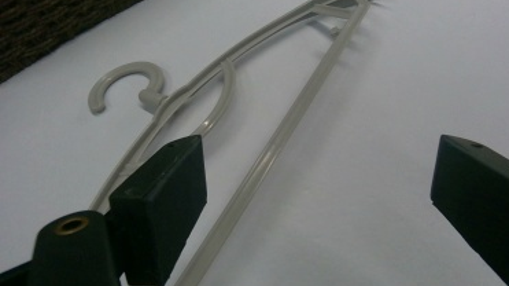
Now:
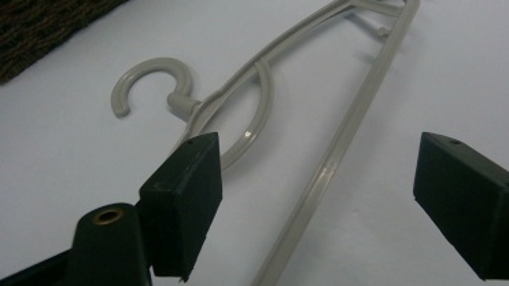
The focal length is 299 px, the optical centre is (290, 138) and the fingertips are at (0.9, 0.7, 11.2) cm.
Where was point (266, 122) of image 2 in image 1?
[224, 112]
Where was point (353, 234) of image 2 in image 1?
[305, 210]
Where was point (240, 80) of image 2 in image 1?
[206, 77]
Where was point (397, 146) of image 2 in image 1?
[350, 131]
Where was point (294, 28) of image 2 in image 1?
[259, 32]
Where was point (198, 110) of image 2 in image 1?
[165, 103]
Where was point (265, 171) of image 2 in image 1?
[222, 155]
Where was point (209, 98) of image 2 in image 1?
[176, 92]
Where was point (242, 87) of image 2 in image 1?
[209, 85]
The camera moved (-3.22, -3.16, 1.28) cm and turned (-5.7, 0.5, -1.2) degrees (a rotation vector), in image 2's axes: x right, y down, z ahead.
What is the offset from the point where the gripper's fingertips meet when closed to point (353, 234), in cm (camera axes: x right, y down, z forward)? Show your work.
Match in image 1: (305, 210)
Lens distortion: small
Without the rotation = (305, 210) rotated by (5.7, -0.5, 1.2) degrees = (301, 179)
Shift in y = 179 - 234 = -55 px
Pixels from centre = 179 - 138 = 41 px
Depth = (focal length * move down - pixels from centre * move ahead) / shift = (299 * (-3.16) - 41 * 1.28) / (-55) = (-944.84 - 52.48) / (-55) = -997.32 / (-55) = 18.1 cm
Right of the camera = (x - centre x) * depth / focal length = (353 - 290) * 18.1 / 299 = 3.8 cm
Down from the camera = (y - centre y) * depth / focal length = (234 - 138) * 18.1 / 299 = 5.8 cm
From the fingertips = (right, down, depth) - fingertips = (3.8, 5.8, 18.1) - (0.9, 0.7, 11.2) = (2.9, 5.1, 6.9) cm
Between the fingers? no
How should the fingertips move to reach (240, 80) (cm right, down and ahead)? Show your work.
Match in image 1: (206, 77)
Lens distortion: small
Without the rotation = (206, 77) rotated by (5.7, -0.5, 1.2) degrees = (203, 43)
Shift in x = 203 - 240 = -37 px
Pixels from centre = 203 - 290 = -87 px
Depth = (focal length * move right - pixels from centre * move ahead) / shift = (299 * (-3.22) - (-87) * 1.28) / (-37) = (-962.78 - (-111.36)) / (-37) = -851.42 / (-37) = 23.0 cm
Right of the camera = (x - centre x) * depth / focal length = (240 - 290) * 23.0 / 299 = -3.8 cm
Down from the camera = (y - centre y) * depth / focal length = (80 - 138) * 23.0 / 299 = -4.5 cm
From the fingertips = (right, down, depth) - fingertips = (-3.8, -4.5, 23.0) - (0.9, 0.7, 11.2) = (-4.7, -5.2, 11.8) cm
Between the fingers? no
